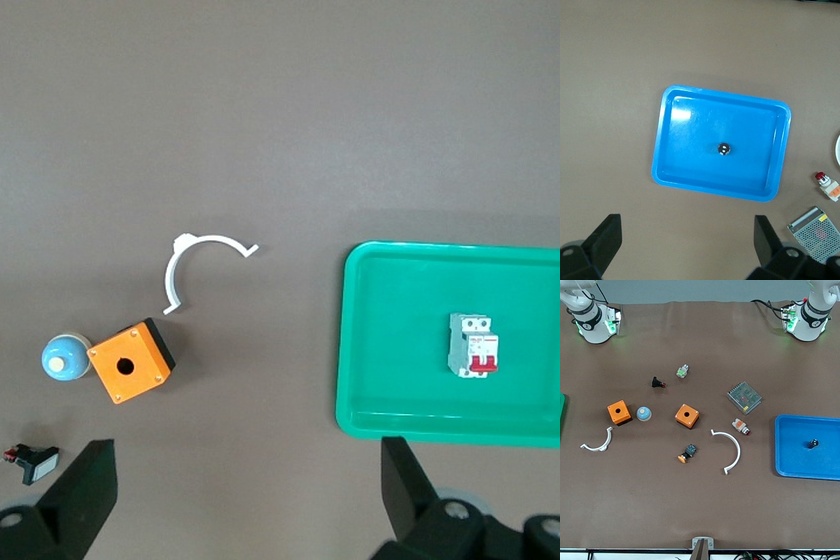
**Question:** How far apart are the spot at (x=66, y=445) and the green tray seen at (x=364, y=349) in real space, point to point?
(A) 123.2 cm
(B) 26.7 cm
(C) 44.4 cm
(D) 74.0 cm
**Answer:** C

**Question:** camera distance: the circuit breaker seen at (x=473, y=344) less than the spot at (x=551, y=473)?
(A) Yes
(B) No
**Answer:** A

**Question:** What is the direct line distance between the spot at (x=468, y=365) and the circuit breaker seen at (x=473, y=344)?
(A) 0.3 cm
(B) 2.6 cm
(C) 0.6 cm
(D) 1.2 cm
**Answer:** B

**Question:** The green tray seen at (x=364, y=349): less than 80 cm from camera?
(A) No
(B) Yes
**Answer:** B

